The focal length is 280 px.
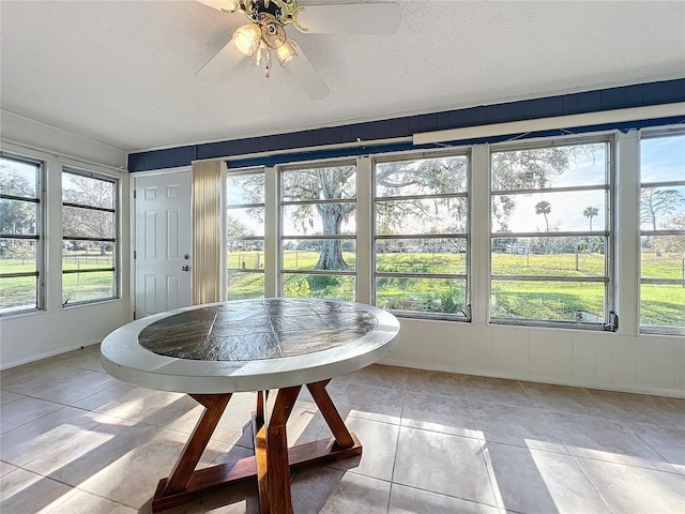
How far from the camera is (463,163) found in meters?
2.87

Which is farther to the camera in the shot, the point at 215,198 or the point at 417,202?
the point at 215,198

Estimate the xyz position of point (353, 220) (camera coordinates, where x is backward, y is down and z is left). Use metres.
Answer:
(-3.19, -0.41, -0.13)

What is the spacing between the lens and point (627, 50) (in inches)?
77.5

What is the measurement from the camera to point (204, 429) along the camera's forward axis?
4.37 feet

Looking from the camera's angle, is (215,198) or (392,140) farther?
(215,198)

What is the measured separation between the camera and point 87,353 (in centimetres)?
322

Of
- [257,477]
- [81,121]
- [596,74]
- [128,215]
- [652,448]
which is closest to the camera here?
[257,477]

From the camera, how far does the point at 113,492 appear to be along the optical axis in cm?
138

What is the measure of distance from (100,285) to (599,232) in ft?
18.7

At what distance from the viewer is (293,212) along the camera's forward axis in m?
3.42

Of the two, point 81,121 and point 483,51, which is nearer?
point 483,51

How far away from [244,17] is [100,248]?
11.9ft

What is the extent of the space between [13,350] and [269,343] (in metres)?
3.50

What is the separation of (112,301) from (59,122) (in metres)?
2.21

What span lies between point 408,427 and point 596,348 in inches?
74.0

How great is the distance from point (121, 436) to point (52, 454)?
31cm

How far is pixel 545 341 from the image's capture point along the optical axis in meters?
2.57

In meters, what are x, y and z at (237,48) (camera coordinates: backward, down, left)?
(-1.59, -1.16, 0.59)

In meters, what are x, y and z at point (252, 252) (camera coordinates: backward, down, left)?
(-3.60, -0.06, 1.15)

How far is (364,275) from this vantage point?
3104 millimetres

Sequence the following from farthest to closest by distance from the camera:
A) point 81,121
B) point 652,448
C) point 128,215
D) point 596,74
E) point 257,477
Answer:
point 128,215 → point 81,121 → point 596,74 → point 652,448 → point 257,477

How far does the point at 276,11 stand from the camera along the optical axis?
1.44 meters
